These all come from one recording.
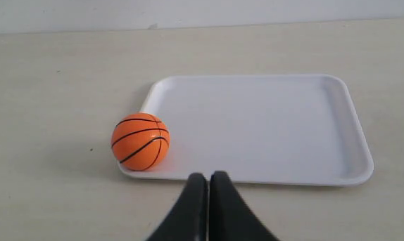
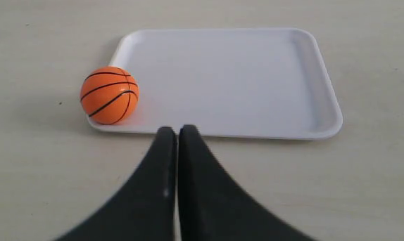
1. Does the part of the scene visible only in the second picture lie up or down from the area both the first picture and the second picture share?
down
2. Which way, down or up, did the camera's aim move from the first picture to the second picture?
down
